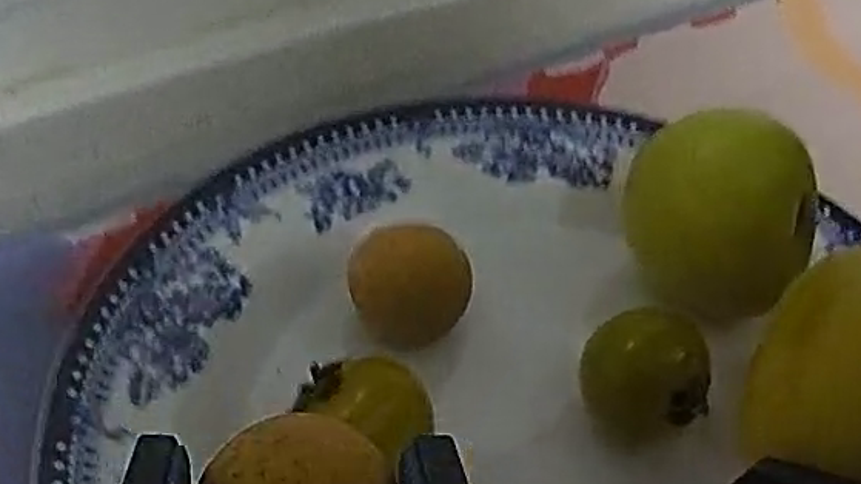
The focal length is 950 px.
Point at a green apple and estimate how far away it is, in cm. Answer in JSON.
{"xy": [718, 201], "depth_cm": 19.2}
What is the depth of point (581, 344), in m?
0.208
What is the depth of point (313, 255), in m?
0.222
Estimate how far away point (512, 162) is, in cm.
24.6
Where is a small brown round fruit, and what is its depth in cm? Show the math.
Location: (410, 278)
Opposite edges: (348, 285), (472, 285)
Size in the image = 472 - 348 = 124 px
True size ≈ 2.8 cm
Depth = focal length * true size / size in the image = 950 * 2.8 / 124 = 21.5 cm
